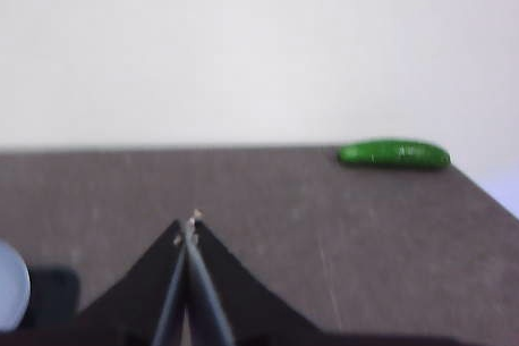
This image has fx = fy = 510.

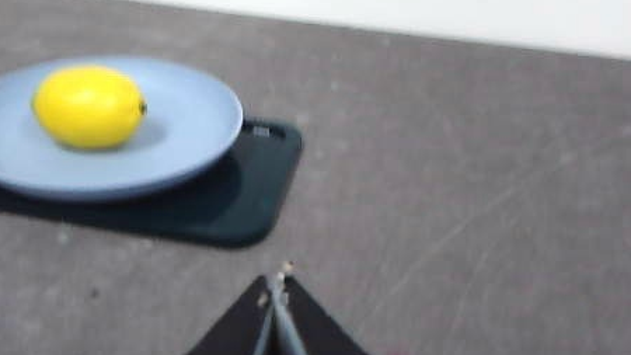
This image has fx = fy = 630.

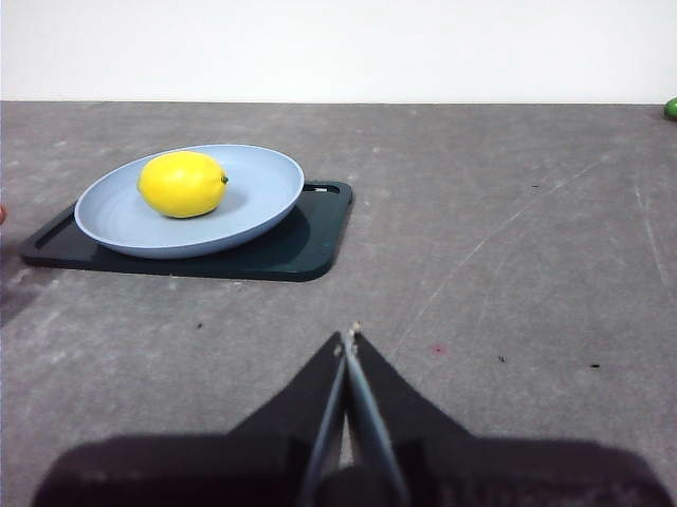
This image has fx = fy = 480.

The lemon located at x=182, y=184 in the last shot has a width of 0.072 meters.
